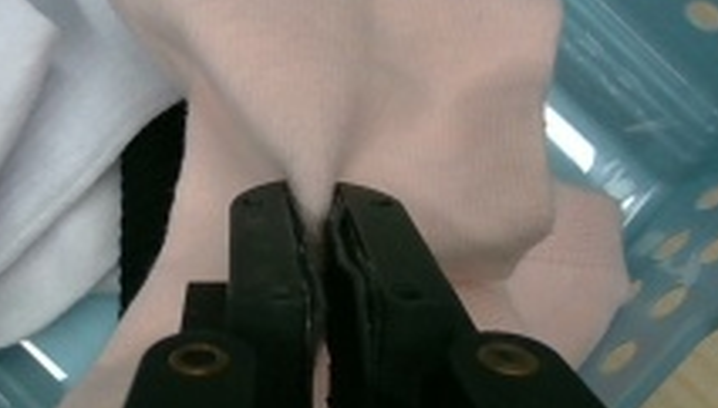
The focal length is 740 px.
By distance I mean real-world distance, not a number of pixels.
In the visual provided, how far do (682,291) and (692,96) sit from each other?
0.206ft

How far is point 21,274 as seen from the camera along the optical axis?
160 millimetres

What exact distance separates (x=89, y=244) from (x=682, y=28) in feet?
0.489

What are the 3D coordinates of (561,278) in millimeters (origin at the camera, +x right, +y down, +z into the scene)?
(42, 16, 165)

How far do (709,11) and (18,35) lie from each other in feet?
0.496

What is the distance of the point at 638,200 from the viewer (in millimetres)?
197

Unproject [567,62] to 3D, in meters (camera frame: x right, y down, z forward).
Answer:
(0.052, -0.036, 0.195)

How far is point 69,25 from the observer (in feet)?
0.502

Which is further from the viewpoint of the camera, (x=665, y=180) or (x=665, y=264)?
(x=665, y=180)

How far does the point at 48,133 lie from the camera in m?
0.153

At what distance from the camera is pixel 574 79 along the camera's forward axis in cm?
19.6

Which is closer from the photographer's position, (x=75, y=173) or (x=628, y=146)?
(x=75, y=173)

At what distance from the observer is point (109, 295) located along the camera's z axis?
0.573 feet

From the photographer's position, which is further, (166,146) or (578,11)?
(578,11)

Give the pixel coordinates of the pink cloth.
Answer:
[342, 65]

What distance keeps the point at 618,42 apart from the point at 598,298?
7.0cm

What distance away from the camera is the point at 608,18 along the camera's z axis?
19.7 cm

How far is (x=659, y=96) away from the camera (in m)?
0.198
